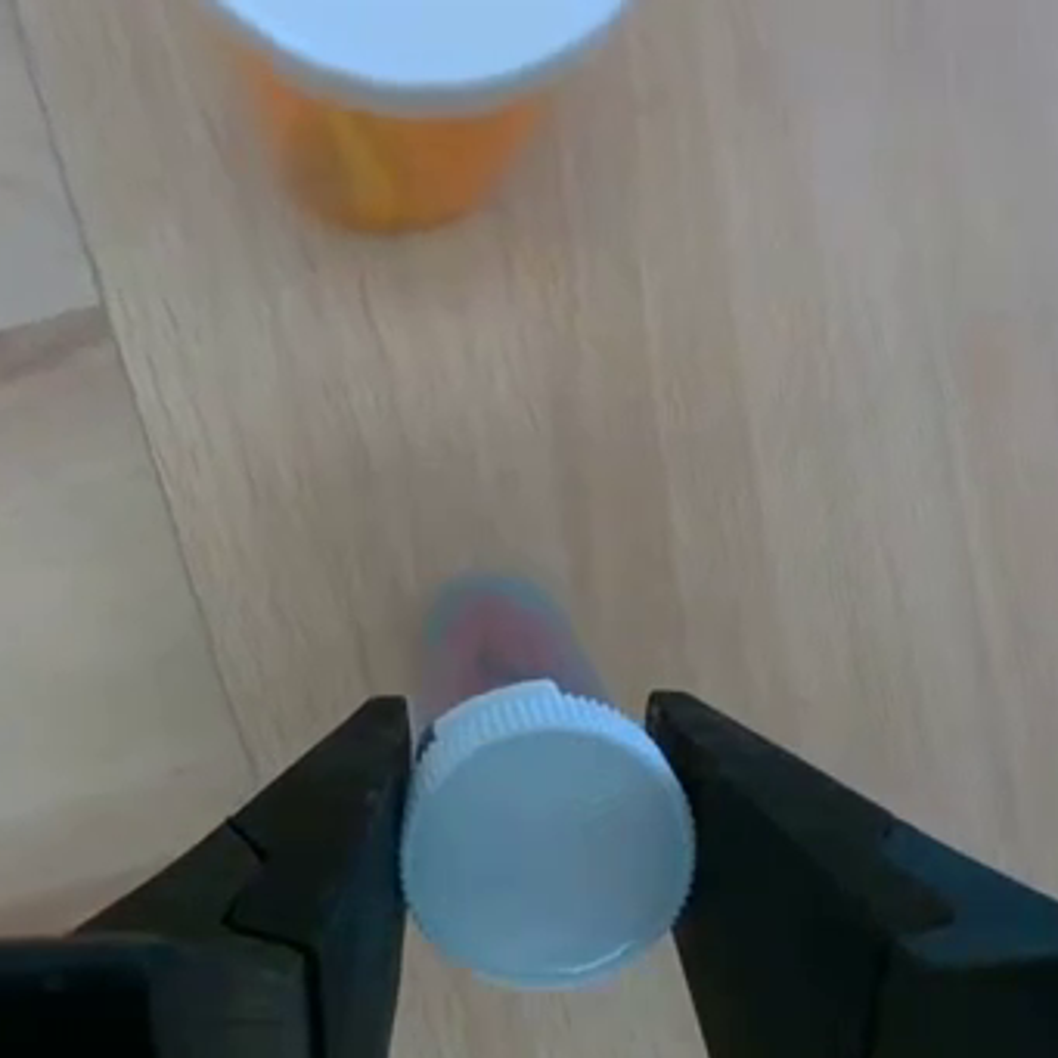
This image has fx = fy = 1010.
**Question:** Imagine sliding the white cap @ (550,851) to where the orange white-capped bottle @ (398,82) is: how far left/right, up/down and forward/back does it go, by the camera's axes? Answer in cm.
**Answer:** 1.3 centimeters to the left; 6.2 centimeters up; 0.6 centimeters back.

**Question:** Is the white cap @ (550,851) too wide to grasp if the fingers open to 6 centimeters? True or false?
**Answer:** False.

